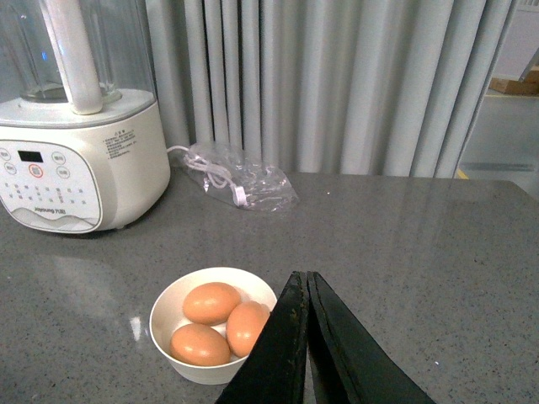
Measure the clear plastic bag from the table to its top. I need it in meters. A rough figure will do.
0.05
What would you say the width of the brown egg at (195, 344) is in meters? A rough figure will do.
0.05
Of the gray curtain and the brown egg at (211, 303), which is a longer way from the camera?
gray curtain
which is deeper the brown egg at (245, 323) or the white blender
white blender
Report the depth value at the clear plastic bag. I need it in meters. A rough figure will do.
0.62
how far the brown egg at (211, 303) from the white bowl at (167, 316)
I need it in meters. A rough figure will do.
0.05
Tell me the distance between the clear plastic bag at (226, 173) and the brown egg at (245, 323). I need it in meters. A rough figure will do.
0.36
